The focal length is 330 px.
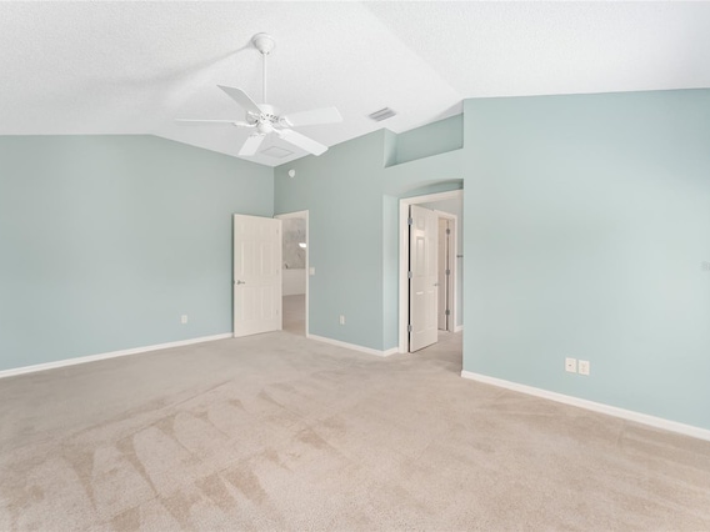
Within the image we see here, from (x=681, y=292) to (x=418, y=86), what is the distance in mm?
2700

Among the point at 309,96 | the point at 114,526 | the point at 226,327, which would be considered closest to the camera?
the point at 114,526

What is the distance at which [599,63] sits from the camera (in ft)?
7.68

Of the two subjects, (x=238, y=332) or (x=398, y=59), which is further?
(x=238, y=332)

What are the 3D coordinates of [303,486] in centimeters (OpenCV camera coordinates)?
(-29, 121, 179)

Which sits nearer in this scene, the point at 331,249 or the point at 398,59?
the point at 398,59

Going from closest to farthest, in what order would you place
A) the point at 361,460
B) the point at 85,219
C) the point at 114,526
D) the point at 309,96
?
the point at 114,526 → the point at 361,460 → the point at 309,96 → the point at 85,219

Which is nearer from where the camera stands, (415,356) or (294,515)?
(294,515)

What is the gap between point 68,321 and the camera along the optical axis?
12.4ft

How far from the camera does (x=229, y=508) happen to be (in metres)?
1.61

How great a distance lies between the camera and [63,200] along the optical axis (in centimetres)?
373

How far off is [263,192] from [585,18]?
4717mm

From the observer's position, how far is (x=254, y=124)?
2436mm

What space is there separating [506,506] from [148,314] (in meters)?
4.52

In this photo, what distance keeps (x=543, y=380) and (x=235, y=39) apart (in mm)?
3773

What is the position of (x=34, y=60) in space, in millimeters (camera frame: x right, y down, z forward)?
(-2299, -1474, 2270)

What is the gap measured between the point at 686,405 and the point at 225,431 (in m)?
3.36

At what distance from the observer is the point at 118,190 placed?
4111 millimetres

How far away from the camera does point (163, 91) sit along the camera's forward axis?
9.83 feet

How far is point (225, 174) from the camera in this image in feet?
16.8

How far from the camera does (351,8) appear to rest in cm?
216

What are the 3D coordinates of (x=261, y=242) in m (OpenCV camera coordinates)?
(-1.59, -0.39, 5.49)

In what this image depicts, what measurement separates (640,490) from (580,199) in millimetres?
2069
